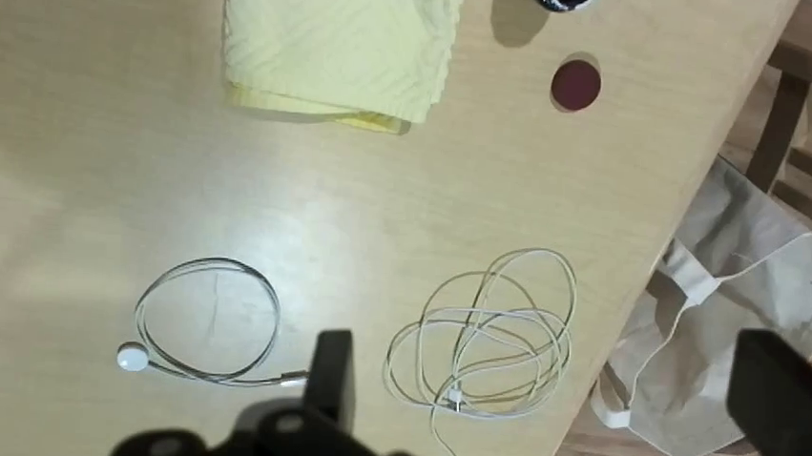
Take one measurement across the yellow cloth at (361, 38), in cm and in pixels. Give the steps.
Actual size: about 17.3 cm
Opposite edges: (224, 38), (453, 38)
Size in pixels = 453 - 224 = 229 px
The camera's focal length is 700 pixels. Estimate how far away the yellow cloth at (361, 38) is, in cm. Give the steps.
Distance = focal length * actual size / size in pixels = 700 * 17.3 / 229 = 52.9 cm
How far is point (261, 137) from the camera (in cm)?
57.5
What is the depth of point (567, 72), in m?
0.586
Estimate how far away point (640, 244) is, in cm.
69.3
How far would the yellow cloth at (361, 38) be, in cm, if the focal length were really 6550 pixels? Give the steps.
Distance = focal length * actual size / size in pixels = 6550 * 17.3 / 229 = 494.8 cm
